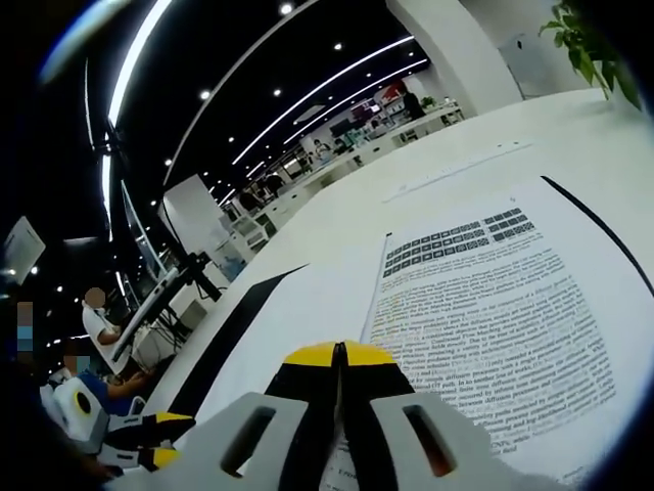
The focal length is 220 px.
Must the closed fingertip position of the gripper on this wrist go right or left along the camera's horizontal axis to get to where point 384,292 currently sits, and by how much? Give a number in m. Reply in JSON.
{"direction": "right", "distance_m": 0.033}

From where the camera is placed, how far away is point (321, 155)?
17.963 feet

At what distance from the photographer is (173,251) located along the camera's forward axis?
451 mm

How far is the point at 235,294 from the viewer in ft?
1.429

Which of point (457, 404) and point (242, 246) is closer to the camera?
point (457, 404)

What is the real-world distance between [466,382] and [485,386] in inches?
0.39

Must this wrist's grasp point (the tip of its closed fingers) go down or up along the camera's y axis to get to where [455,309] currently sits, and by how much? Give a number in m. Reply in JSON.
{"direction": "up", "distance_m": 0.029}

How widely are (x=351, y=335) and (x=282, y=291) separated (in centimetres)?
17.1

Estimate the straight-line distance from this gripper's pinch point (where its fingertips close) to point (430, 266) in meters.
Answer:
0.086

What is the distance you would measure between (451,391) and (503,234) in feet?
0.374

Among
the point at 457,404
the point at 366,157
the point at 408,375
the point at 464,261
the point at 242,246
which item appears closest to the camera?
the point at 457,404

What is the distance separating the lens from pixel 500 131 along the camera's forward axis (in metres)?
0.322

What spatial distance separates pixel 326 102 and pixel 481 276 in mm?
6858

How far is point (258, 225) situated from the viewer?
3.015 m

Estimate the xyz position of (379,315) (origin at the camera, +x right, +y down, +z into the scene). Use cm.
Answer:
(3.0, 4.4, 14.1)

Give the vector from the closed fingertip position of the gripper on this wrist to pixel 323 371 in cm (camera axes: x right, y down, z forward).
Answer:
(-0.9, -1.4, -4.9)

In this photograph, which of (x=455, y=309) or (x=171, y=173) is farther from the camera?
(x=171, y=173)

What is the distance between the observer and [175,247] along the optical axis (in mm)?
457

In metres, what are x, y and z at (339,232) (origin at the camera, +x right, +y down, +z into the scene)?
(0.008, -0.030, 0.357)

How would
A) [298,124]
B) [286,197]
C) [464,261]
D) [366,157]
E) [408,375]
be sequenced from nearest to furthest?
1. [408,375]
2. [464,261]
3. [366,157]
4. [286,197]
5. [298,124]

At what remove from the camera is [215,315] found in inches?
16.00

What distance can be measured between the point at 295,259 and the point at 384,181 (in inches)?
10.78

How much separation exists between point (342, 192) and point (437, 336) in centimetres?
59.0

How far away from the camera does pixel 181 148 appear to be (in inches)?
110.12

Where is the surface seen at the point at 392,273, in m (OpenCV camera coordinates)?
(0.047, 0.018, 0.170)

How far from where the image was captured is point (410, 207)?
28.1 centimetres

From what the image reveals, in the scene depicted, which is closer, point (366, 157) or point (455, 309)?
point (455, 309)
